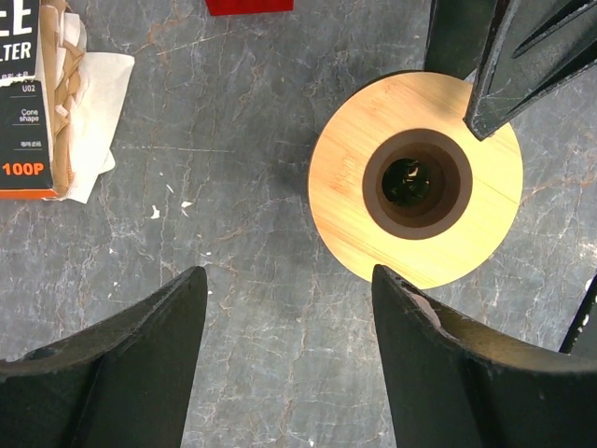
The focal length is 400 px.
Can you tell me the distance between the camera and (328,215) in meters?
0.225

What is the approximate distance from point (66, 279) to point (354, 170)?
0.244 metres

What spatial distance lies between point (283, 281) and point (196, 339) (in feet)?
0.634

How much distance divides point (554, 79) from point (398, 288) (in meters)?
0.124

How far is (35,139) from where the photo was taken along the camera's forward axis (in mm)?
253

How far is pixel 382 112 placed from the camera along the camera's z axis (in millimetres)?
216

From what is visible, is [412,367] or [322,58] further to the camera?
[322,58]

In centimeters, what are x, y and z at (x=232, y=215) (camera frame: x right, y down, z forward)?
(-5.2, -0.7, 31.7)

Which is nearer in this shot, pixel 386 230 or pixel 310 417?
pixel 386 230

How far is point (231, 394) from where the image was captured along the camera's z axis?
0.327m

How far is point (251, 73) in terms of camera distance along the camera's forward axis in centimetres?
31.0

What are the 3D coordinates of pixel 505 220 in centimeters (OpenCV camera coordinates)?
(11.7, -0.2, 22.9)

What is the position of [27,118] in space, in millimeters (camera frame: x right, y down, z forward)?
(-172, -67, 251)

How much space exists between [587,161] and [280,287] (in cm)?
26.9

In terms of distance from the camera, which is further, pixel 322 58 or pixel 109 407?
pixel 322 58

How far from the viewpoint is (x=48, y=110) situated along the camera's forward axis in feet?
0.832

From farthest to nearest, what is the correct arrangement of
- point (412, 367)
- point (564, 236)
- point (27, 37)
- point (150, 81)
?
point (564, 236) → point (150, 81) → point (27, 37) → point (412, 367)

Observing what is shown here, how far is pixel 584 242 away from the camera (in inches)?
13.07

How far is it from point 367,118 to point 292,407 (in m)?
0.241

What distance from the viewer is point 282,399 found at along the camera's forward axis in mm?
330

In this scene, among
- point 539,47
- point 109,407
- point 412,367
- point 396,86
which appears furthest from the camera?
point 396,86

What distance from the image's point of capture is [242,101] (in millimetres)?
311

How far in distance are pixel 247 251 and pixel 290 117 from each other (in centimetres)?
11.0
